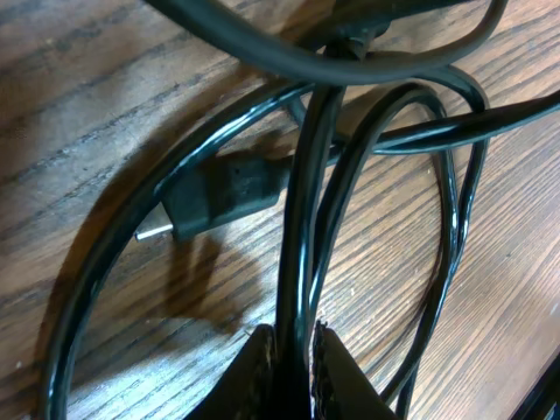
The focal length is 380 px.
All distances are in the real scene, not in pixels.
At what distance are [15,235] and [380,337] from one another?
12.7 cm

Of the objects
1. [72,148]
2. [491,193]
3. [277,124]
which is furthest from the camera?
[491,193]

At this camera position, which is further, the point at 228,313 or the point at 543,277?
the point at 543,277

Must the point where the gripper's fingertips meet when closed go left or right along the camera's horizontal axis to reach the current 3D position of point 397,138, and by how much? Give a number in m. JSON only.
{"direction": "right", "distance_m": 0.027}

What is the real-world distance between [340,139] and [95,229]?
2.25 inches

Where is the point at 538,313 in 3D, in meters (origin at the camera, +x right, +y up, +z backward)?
(0.196, -0.078, -0.275)

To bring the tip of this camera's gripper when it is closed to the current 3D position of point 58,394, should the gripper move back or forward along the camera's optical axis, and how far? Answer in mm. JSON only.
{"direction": "back", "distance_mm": 20}

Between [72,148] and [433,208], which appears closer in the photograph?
[72,148]

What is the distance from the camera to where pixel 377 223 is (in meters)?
0.121

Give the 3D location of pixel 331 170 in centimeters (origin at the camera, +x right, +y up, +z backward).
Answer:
(1.3, 1.0, -9.7)

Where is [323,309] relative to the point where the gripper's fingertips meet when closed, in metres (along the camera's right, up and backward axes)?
(0.010, 0.002, -0.025)

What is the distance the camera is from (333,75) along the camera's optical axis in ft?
0.238

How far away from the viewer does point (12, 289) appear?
68 mm

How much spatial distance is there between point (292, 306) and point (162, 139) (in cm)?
4.2

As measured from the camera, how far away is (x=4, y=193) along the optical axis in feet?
0.205

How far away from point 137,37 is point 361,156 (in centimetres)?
5.2

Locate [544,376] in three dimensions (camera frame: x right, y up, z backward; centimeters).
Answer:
(26.0, -16.4, -35.5)

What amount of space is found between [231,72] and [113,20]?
0.023 m

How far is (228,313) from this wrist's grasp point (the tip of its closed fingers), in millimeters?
19

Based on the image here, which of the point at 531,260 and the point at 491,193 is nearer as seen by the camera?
the point at 491,193

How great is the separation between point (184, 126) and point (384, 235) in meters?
0.078

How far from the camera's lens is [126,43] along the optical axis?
0.213 ft

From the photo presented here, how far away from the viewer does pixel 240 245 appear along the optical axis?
0.306 feet

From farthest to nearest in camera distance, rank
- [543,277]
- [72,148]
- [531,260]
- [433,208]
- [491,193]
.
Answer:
[543,277] > [531,260] > [491,193] > [433,208] > [72,148]

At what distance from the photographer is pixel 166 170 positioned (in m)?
0.073

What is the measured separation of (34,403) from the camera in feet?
0.253

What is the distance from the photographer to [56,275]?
0.071 m
